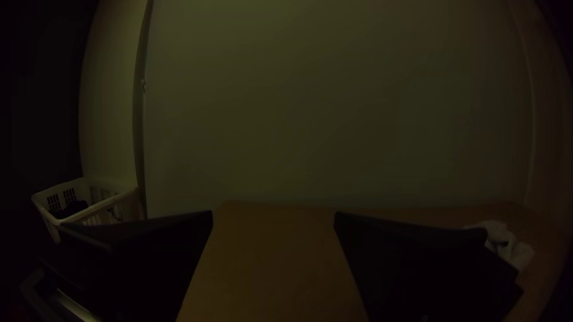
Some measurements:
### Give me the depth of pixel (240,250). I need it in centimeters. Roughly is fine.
About 35 cm.

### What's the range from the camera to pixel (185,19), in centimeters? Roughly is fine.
That's 53 cm.

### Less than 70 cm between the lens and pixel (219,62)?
Yep.

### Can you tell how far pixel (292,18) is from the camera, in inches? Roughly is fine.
Roughly 19 in from the viewpoint.

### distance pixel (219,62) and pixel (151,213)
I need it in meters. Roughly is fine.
Roughly 0.61 m in a straight line.

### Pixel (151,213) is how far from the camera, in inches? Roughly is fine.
It's roughly 27 in from the lens.

